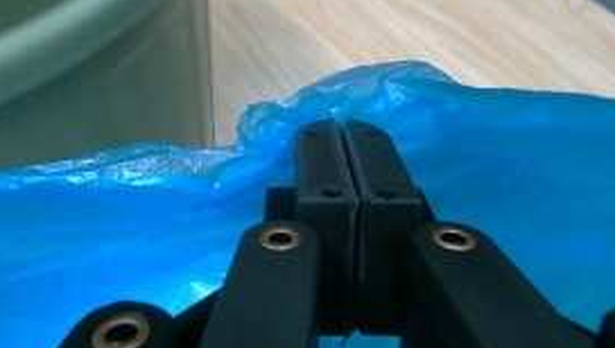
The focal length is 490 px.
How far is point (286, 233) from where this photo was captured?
0.247 feet

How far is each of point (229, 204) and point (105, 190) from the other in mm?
31

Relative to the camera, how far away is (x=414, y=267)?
7.2 cm

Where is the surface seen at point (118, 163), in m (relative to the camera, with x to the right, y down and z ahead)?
(-0.048, -0.003, 0.122)

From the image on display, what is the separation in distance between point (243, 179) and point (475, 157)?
0.066m

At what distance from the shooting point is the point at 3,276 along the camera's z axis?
4.67 inches

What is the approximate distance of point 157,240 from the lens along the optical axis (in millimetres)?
126

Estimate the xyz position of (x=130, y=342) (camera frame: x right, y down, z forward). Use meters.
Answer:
(-0.020, 0.019, 0.057)

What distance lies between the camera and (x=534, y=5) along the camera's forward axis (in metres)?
0.409

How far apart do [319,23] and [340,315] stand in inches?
13.33

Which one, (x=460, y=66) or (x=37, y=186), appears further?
(x=460, y=66)

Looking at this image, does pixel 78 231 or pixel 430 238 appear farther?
pixel 78 231

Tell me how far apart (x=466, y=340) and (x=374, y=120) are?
8.8cm

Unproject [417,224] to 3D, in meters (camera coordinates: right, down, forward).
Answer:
(0.017, 0.008, 0.080)

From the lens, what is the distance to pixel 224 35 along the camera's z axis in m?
0.379

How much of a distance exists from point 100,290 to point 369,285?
0.248 ft

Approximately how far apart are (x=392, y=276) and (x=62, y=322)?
87 millimetres

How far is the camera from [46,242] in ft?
0.395

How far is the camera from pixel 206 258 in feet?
0.417

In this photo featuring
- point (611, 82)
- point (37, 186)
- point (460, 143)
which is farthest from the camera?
point (611, 82)

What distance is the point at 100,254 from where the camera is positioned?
0.405 feet

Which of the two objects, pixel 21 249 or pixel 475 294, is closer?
pixel 475 294

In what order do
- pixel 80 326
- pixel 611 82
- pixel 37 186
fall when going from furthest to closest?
pixel 611 82, pixel 37 186, pixel 80 326
